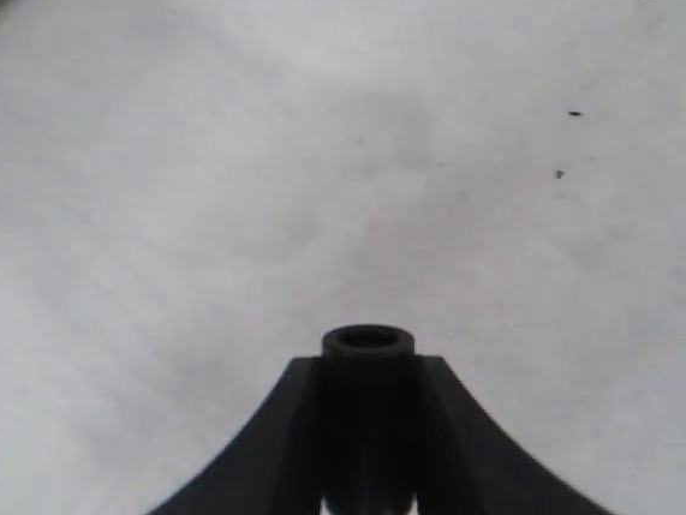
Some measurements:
I'd like the distance from the camera to the spot at (267, 169).
(A) 4.4 inches
(B) 7.4 inches
Answer: B
the depth at the spot at (600, 252)?
(A) 8.4 inches
(B) 33.8 inches
(C) 67.7 inches
(D) 16.9 inches
Answer: A
How far from the camera would you say the spot at (657, 113) is?
(A) 4.8 inches
(B) 8.3 inches
Answer: B
